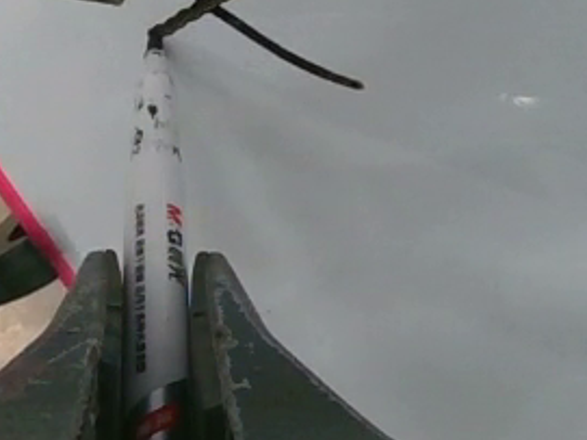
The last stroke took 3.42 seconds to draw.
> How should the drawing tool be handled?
Hold it firmly by the barrel and press its tip only lightly against the surface.
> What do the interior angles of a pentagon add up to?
The interior angles of a pentagon add up to 540 degrees.
> Can you measure point (492, 319) to the marker @ (154, 191), in centimeters? Reply in plain English.
approx 7.2 cm
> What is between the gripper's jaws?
A white marker with red and black lettering is between the jaws.
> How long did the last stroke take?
3.42 seconds
> Report the depth value at the marker @ (154, 191). Give it in centimeters. Reply in plain English.
14.8 cm or so.
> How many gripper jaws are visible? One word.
Two
